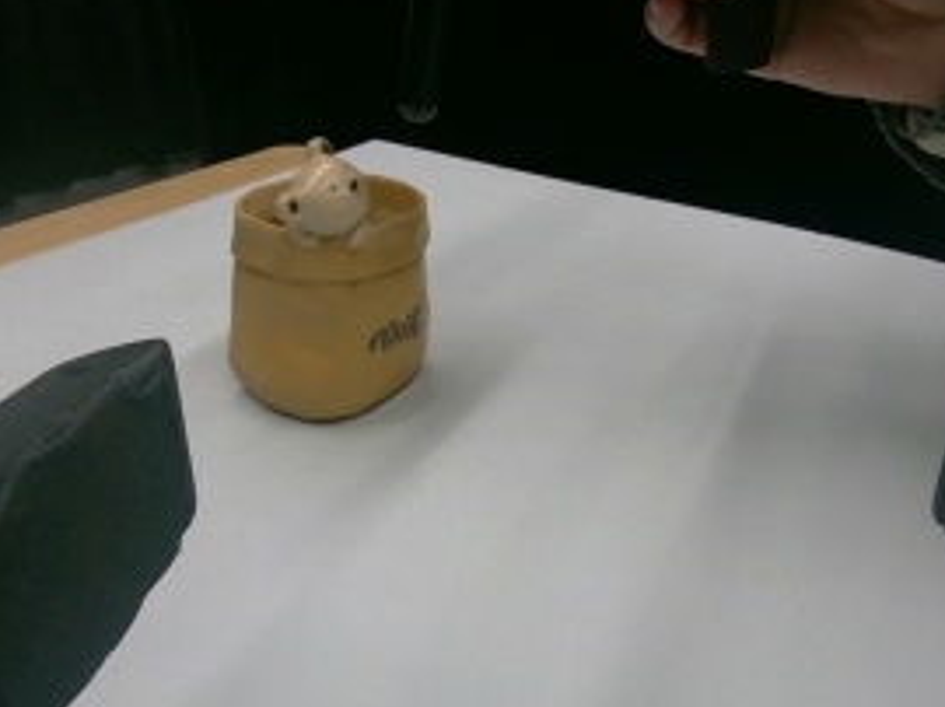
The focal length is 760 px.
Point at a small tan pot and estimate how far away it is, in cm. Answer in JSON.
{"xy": [327, 337], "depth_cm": 28.7}
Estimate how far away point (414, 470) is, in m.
0.29
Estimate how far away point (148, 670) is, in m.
0.21
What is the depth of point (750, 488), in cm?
29.3
